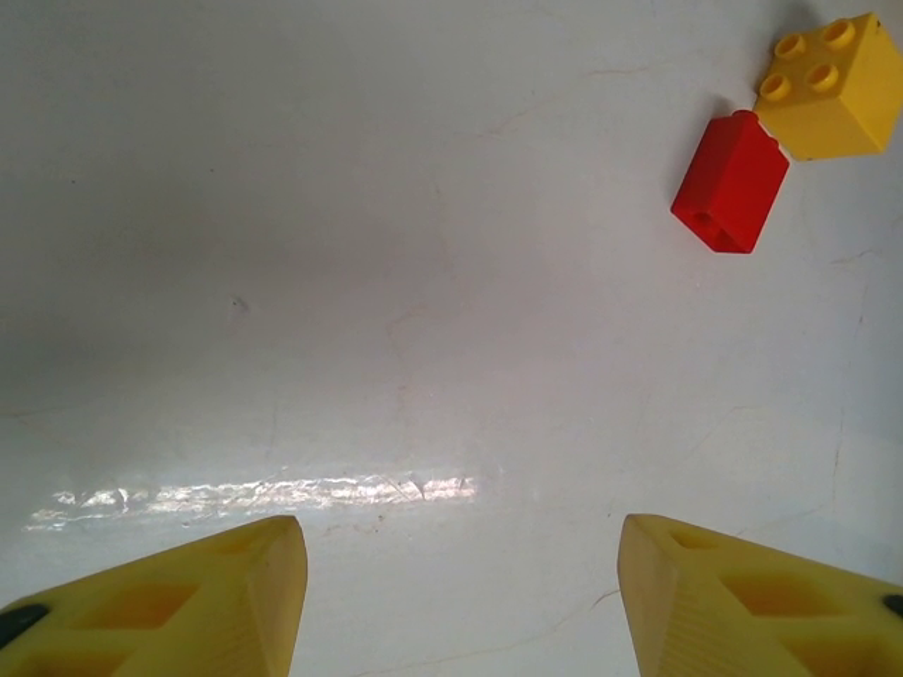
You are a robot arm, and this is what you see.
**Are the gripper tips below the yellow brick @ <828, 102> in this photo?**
yes

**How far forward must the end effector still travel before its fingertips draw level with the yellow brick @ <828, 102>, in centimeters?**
13.7 cm

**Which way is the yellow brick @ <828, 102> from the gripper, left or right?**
right

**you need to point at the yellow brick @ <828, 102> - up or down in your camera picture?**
up

